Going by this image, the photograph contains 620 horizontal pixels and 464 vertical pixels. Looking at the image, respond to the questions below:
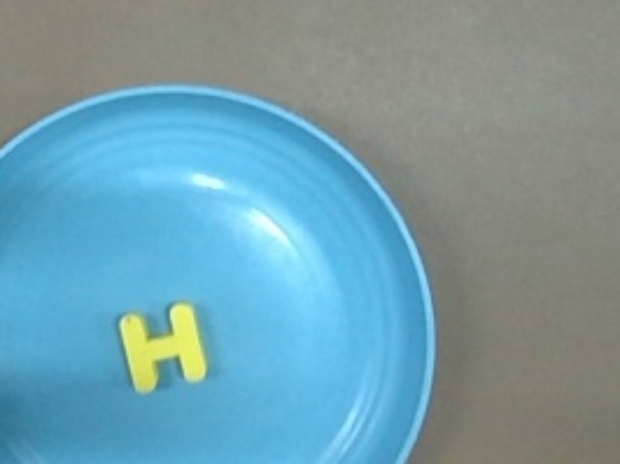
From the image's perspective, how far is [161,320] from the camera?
1.168ft

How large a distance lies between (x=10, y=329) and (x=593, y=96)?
9.77 inches

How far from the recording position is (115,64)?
35.3 centimetres

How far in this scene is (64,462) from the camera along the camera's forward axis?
1.169 feet

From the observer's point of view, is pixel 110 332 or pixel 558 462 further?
pixel 558 462

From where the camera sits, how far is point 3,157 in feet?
1.067

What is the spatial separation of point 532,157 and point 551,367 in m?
0.085

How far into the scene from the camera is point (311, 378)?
36.1cm

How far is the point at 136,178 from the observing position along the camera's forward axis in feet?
1.146

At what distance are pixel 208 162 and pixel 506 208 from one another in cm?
12.0

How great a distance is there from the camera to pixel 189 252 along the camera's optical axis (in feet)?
1.163

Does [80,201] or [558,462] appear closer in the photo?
[80,201]

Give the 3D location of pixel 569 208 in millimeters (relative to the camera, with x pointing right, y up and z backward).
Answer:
(102, 9, -371)

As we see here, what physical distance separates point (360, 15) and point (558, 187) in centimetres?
10.4

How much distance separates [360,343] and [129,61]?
144 mm

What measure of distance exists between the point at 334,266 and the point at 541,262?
0.084 metres

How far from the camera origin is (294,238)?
357mm

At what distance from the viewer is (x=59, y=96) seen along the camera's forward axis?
35.2 cm

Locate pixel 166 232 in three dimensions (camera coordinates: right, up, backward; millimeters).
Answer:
(-57, 0, -353)

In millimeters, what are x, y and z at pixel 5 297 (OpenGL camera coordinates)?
(-121, -26, -348)
